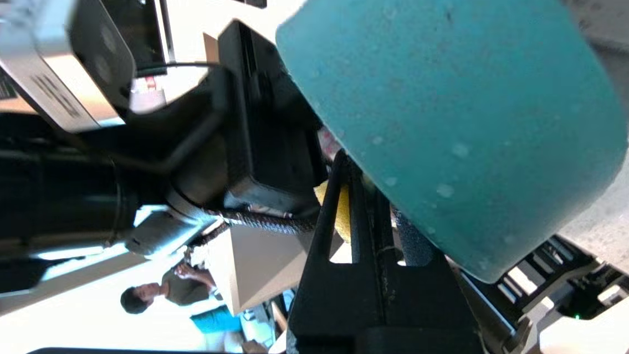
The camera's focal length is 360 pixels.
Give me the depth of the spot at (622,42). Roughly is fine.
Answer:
376 mm or so.
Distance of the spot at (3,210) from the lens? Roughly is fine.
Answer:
Roughly 160 mm from the viewpoint.
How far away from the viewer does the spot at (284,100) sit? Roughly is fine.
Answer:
It's roughly 178 mm from the lens.
